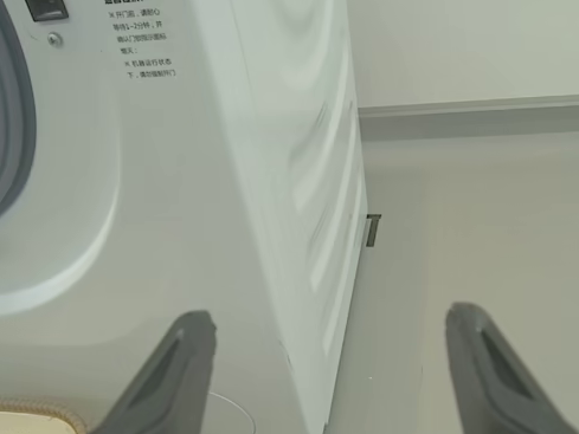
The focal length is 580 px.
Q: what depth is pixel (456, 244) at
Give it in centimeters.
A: Roughly 81.0 centimeters.
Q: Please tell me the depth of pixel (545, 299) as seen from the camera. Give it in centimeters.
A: Roughly 69.7 centimeters from the viewpoint.
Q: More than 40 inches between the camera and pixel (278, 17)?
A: no
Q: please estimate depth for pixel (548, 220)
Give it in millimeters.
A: Roughly 812 millimeters from the viewpoint.
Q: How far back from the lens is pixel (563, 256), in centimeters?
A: Its depth is about 75.3 centimeters.
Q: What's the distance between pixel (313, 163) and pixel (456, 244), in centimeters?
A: Around 36.2 centimeters, point to point.
